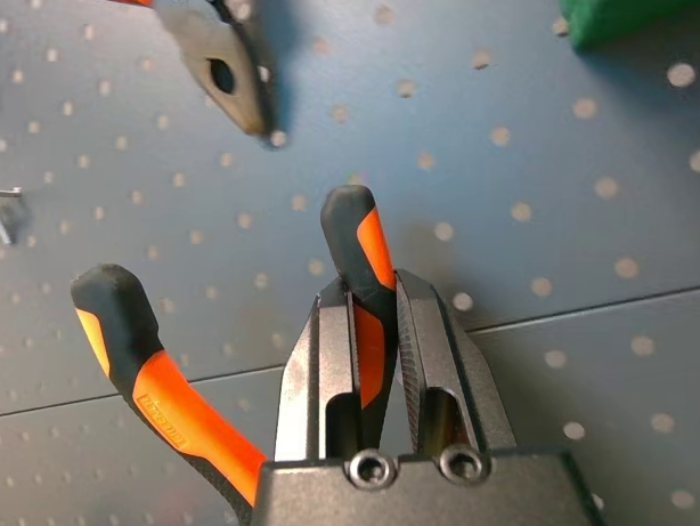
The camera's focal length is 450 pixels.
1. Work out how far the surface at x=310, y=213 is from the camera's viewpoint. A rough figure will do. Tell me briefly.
Along the camera's viewing axis, the surface at x=310, y=213 is 16 centimetres out.
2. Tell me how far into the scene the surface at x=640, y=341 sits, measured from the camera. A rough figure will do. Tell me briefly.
From the lens, the surface at x=640, y=341 is about 13 centimetres away.
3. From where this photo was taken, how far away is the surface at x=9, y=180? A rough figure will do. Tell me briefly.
From where the picture was taken, the surface at x=9, y=180 is about 22 centimetres away.
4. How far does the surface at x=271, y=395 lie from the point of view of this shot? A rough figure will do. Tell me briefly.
The surface at x=271, y=395 has a depth from the camera of 18 centimetres.
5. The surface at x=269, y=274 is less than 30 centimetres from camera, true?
yes
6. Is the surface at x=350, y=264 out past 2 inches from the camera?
yes
